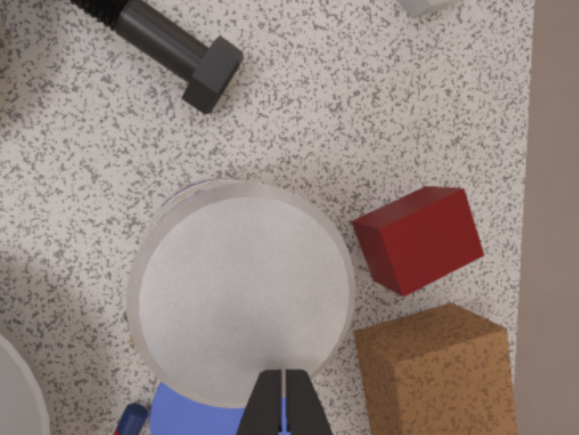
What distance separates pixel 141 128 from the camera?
8.90 inches

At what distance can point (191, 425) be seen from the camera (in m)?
0.244

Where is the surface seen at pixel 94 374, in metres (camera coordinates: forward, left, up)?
(0.231, 0.105, -0.085)

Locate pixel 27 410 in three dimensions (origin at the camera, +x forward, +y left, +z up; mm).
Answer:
(208, 129, -94)

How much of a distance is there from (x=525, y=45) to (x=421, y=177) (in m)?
0.103

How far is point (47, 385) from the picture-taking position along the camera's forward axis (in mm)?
226

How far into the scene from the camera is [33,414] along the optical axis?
0.671 feet

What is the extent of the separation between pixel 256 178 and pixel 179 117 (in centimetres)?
5.1

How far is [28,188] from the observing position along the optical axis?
215mm

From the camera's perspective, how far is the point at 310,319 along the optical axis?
14.2 centimetres

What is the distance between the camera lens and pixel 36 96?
0.212 metres

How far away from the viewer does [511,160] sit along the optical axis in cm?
28.5
